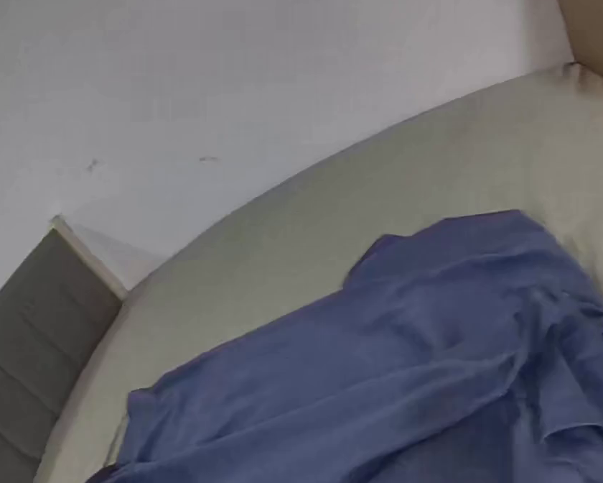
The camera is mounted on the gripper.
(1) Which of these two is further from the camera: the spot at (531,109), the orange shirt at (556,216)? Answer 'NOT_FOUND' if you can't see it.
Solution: NOT_FOUND
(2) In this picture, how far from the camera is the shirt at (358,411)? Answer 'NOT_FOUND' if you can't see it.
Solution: about 0.269 m
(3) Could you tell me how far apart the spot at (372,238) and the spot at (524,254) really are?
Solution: about 0.243 m
